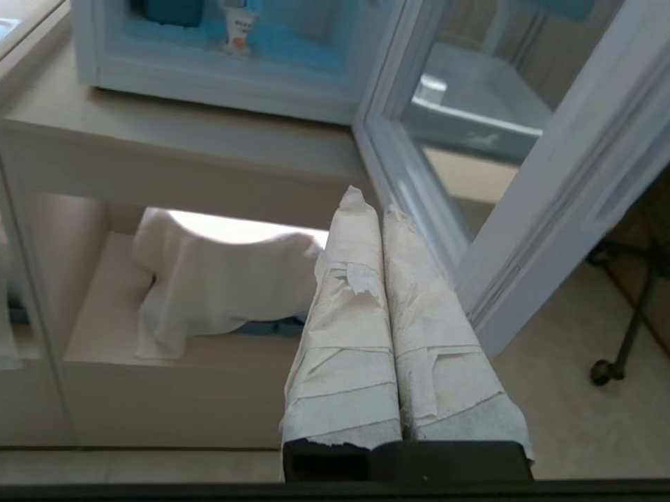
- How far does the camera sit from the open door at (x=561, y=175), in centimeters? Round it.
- 26cm
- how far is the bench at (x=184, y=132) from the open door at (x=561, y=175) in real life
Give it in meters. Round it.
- 0.44m
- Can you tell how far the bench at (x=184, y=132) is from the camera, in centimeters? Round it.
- 55cm
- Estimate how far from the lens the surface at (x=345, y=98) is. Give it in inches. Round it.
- 25in
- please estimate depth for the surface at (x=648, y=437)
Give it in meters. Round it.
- 1.66m
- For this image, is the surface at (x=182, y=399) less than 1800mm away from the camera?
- yes
